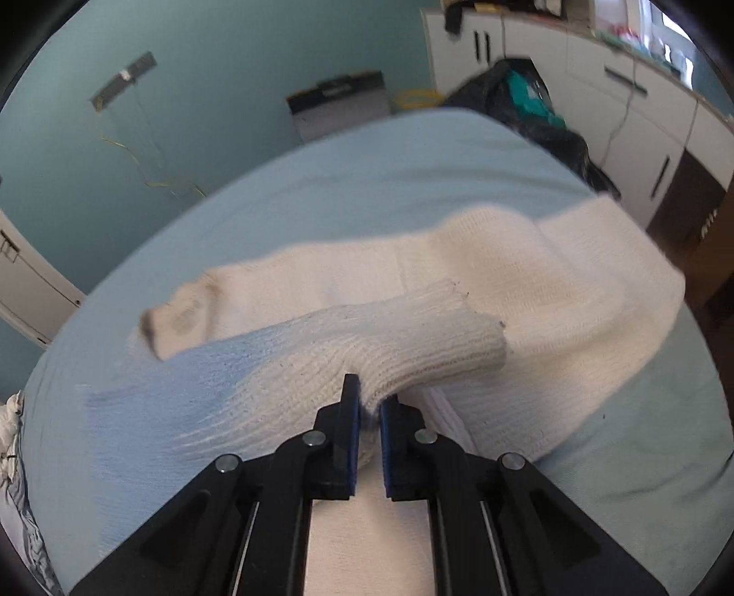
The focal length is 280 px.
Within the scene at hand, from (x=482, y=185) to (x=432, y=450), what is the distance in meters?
0.313

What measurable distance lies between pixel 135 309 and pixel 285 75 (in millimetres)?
1181

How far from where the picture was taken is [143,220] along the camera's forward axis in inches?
41.22

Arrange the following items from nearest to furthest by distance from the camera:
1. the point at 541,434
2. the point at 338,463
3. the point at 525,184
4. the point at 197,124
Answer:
1. the point at 338,463
2. the point at 541,434
3. the point at 525,184
4. the point at 197,124

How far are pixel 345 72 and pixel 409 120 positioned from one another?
1021mm

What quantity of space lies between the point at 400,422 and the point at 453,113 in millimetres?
484

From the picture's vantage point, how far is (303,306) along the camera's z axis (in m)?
0.202

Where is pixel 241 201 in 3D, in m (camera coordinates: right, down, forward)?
(-0.196, -0.150, 0.368)

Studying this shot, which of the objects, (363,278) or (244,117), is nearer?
(363,278)

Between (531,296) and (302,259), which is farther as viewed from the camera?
(302,259)

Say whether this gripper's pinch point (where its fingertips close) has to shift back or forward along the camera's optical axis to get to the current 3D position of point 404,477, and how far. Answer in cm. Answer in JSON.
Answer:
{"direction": "back", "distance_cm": 6.8}

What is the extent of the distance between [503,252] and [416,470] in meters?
0.164

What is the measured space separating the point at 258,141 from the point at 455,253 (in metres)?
1.305

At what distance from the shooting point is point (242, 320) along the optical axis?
20.9 centimetres

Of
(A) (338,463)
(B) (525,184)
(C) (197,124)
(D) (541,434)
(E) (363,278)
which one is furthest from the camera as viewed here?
(C) (197,124)

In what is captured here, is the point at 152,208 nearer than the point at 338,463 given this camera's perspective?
No

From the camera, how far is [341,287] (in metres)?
0.206

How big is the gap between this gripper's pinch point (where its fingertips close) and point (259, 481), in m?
0.079

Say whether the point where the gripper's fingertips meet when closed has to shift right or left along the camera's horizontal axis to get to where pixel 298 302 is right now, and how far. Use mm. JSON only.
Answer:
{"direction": "left", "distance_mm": 57}

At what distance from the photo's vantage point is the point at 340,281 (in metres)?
0.209

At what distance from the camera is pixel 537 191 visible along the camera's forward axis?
11.03 inches

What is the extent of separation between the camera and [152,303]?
311 mm

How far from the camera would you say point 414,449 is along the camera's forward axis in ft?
0.223

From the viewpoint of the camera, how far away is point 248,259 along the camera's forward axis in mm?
304

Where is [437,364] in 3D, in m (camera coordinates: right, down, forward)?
(0.023, 0.022, 0.096)

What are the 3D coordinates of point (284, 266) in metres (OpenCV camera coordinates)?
(-0.076, -0.030, 0.230)

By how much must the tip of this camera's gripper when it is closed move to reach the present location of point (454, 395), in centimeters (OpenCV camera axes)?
(4.3, 1.4, 1.3)
